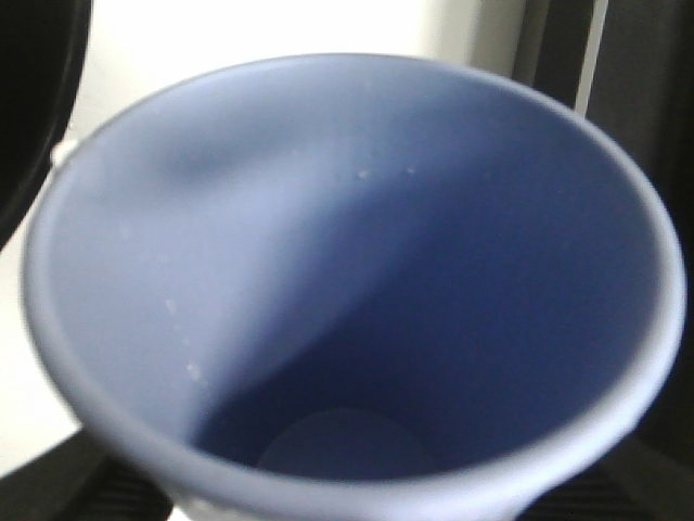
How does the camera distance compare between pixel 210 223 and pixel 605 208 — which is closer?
pixel 605 208

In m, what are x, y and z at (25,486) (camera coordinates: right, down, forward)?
(-0.040, 0.029, 0.066)

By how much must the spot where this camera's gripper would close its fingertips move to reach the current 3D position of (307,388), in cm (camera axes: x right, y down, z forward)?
(-1.2, 0.5, 2.6)

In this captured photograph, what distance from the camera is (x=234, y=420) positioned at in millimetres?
97

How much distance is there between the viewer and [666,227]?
0.071 metres

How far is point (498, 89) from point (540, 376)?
5.0cm

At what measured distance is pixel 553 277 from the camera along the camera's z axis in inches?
3.47

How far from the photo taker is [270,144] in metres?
0.108

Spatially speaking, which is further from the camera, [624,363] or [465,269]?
[465,269]

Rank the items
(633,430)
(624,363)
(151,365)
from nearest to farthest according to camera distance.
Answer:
(624,363) → (151,365) → (633,430)

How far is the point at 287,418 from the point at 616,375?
99mm

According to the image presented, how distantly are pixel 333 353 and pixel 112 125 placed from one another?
0.079 m

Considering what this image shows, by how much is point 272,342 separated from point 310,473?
3.9 cm

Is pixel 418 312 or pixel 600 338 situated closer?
pixel 600 338

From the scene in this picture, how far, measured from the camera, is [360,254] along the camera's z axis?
12.6 cm

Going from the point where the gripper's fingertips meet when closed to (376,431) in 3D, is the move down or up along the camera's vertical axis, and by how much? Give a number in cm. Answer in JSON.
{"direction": "down", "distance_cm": 1.8}

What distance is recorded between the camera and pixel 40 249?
70 mm

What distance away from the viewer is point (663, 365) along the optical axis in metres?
0.062

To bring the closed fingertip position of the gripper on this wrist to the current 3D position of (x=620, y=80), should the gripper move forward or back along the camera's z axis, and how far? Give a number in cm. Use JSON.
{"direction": "forward", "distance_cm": 19.3}

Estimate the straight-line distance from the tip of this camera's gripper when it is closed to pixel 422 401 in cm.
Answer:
2.4

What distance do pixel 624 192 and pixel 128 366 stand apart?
7.7 cm

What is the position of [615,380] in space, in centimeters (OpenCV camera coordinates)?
(3.2, 1.6, 6.4)

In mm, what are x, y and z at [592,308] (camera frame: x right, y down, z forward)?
(35, 9, 78)

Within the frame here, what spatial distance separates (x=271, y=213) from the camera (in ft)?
0.380

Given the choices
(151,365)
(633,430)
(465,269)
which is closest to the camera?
(151,365)

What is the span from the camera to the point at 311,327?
0.439 feet
